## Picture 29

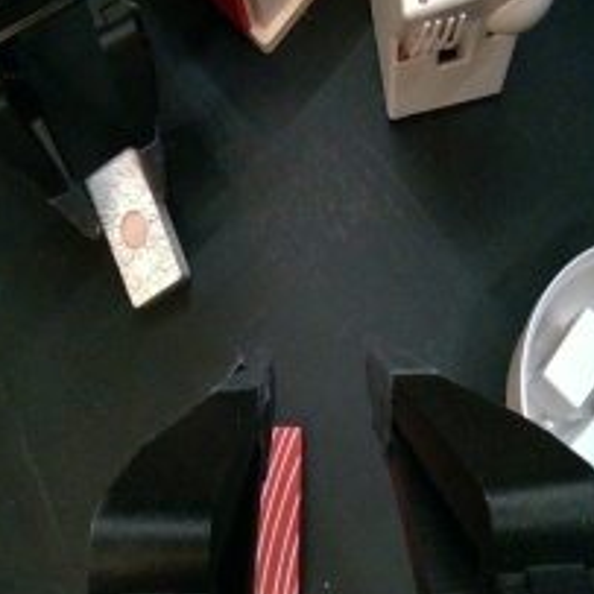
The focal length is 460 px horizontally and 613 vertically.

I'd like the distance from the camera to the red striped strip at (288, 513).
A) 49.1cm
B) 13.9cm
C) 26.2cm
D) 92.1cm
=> C)
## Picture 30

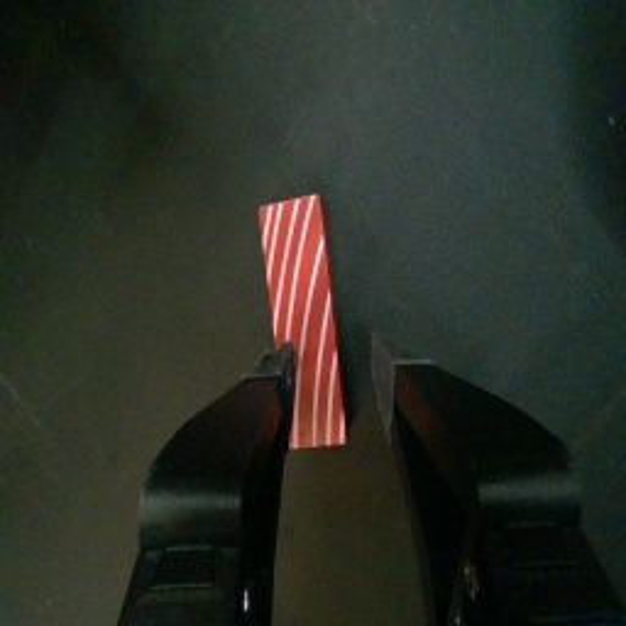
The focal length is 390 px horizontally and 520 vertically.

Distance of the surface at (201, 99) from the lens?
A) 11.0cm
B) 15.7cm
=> B)
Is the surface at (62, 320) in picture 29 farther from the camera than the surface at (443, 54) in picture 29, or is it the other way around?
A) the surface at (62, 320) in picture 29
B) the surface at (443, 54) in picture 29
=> A)
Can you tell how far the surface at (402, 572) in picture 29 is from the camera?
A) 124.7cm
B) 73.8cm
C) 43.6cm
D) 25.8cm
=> D)
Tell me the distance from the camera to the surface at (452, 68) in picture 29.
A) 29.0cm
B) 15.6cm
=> A)
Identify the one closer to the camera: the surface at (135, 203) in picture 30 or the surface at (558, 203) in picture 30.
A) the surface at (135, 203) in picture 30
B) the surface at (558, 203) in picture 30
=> B)
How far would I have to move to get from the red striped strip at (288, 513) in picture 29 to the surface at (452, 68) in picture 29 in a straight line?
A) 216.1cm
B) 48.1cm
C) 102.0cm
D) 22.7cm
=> D)
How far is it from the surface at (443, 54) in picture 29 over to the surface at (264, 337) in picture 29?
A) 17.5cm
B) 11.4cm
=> A)
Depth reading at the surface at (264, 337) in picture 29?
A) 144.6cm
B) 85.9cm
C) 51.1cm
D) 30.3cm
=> D)
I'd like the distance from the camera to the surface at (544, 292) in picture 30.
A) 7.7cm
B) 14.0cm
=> B)
